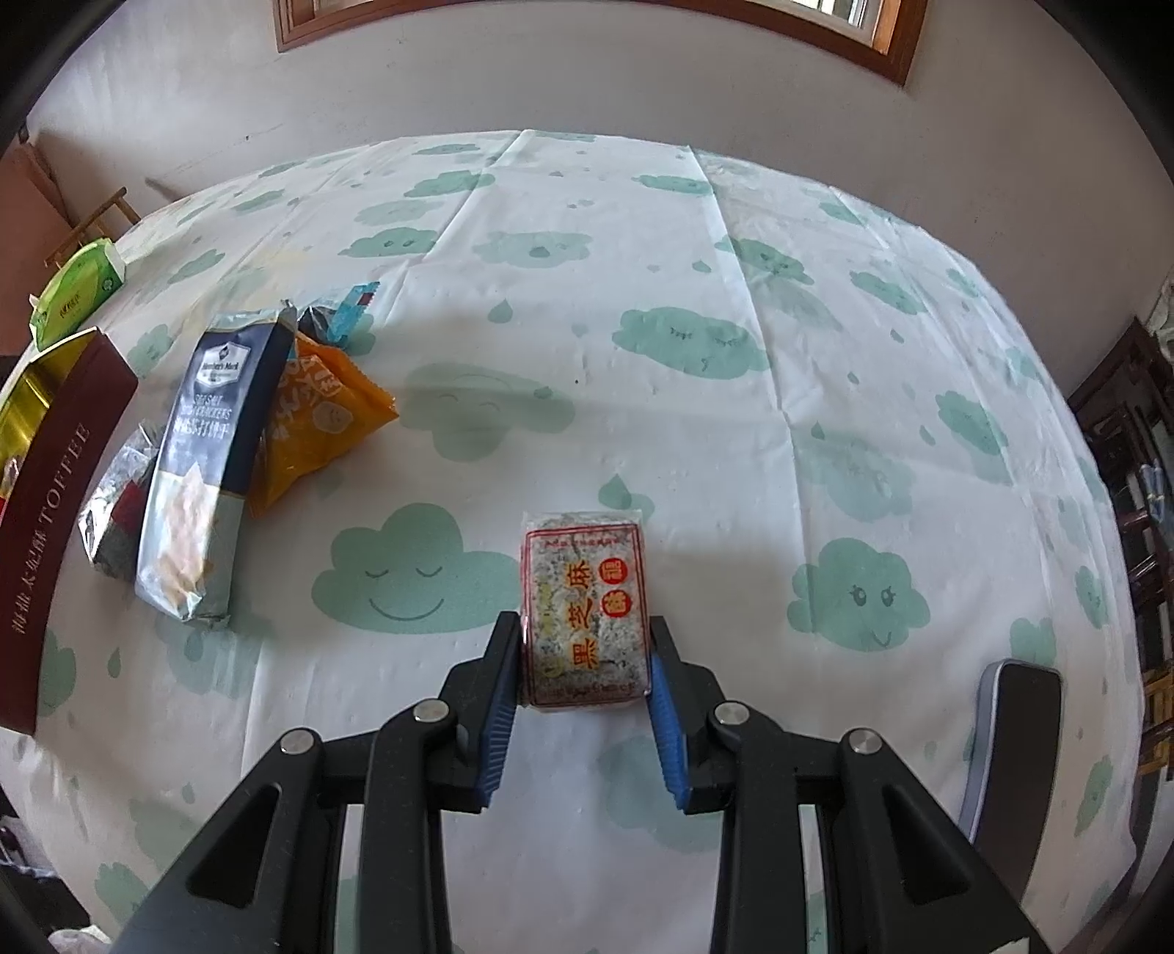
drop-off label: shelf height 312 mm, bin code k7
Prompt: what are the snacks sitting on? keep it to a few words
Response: a table with a patterned tablecloth

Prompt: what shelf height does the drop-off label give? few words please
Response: 312 mm

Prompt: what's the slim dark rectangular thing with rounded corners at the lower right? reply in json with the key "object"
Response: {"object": "smartphone"}

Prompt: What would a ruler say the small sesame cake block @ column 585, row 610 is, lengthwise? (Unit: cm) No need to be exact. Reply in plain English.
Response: I'd say 5 centimetres.

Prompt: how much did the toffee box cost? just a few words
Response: can't tell from the photo

